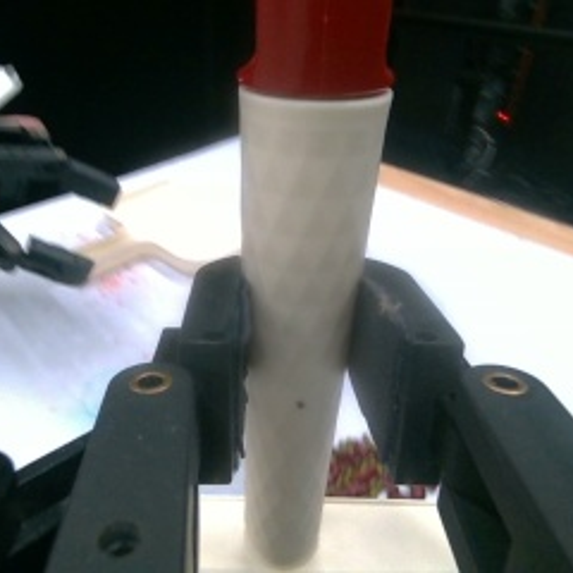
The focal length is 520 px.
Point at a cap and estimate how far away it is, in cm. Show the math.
Position in the image: (321, 41)
Edges: (256, 50), (385, 50)
Size in pixels = 385 − 256 = 129 px
Physical size ≈ 1.8 cm
Depth = focal length × physical size / size in pixels = 520 × 1.8 / 129 = 7.3 cm
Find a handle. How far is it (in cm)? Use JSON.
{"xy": [306, 297], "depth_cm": 8.8}
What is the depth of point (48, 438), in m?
0.31
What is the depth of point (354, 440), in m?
0.30
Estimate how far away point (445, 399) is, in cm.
7.5
